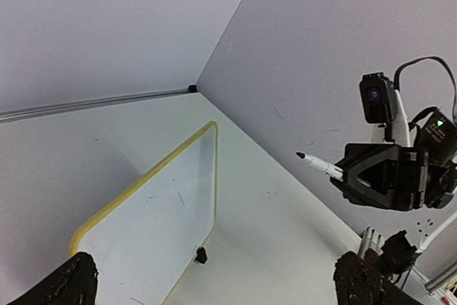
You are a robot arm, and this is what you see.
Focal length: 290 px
in the frame, does the marker @ [318, 164] sit left or right of the whiteboard @ [144, 238]? Right.
Picture-wise, does getting the marker @ [318, 164] to the whiteboard @ [144, 238] require moving it down or up? Down.
